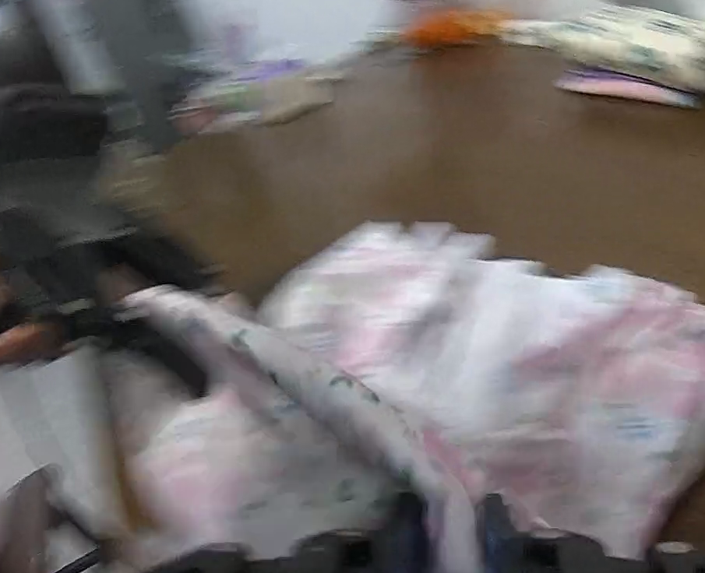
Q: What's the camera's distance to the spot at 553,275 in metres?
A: 0.317
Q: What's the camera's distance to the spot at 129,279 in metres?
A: 0.269
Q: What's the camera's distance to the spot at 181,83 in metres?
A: 2.812
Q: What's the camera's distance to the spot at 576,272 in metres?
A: 0.312
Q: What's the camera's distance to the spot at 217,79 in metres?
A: 2.505
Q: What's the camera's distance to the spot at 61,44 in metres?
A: 3.523
